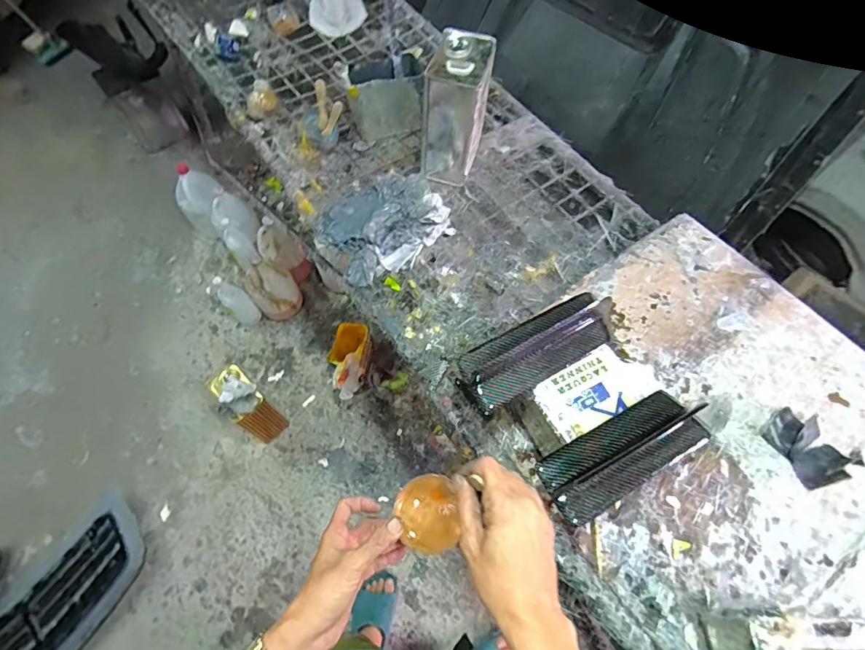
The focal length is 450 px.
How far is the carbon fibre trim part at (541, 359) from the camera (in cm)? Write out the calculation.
Edges: (464, 395), (605, 305)
Real size: about 25.8 cm
Size in pixels = sqrt((605 - 464)^2 + (395 - 305)^2) = 167 px
Depth = focal length * real size / size in pixels = 450 * 25.8 / 167 = 69.5 cm
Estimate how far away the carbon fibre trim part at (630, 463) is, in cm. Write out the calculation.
Edges: (552, 506), (706, 403)
Real size: about 25.2 cm
Size in pixels = sqrt((706 - 552)^2 + (506 - 403)^2) = 185 px
Depth = focal length * real size / size in pixels = 450 * 25.2 / 185 = 61.3 cm
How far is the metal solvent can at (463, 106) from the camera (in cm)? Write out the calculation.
Edges: (465, 30), (440, 182)
Real size: about 32.1 cm
Size in pixels = sqrt((465 - 440)^2 + (182 - 30)^2) = 154 px
Depth = focal length * real size / size in pixels = 450 * 32.1 / 154 = 93.8 cm
